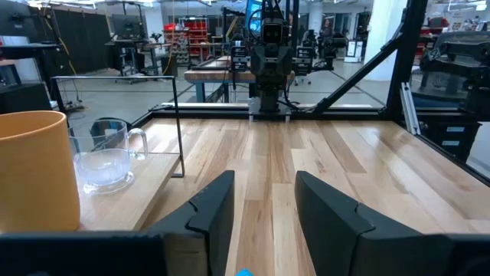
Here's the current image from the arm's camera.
**Question:** wrist view, fingers at the orange-tan cup, up or down? Answer in a sentence.
**Answer:** Shift down.

**Question:** Please say whether the orange-tan cup lies to the right of the robot's hand.
**Answer:** No

**Question:** Compute the distance along the gripper's forward axis from the finger tips to the orange-tan cup. Give it in cm. A rough figure will do. Answer in a sentence.
**Answer:** It's 9cm.

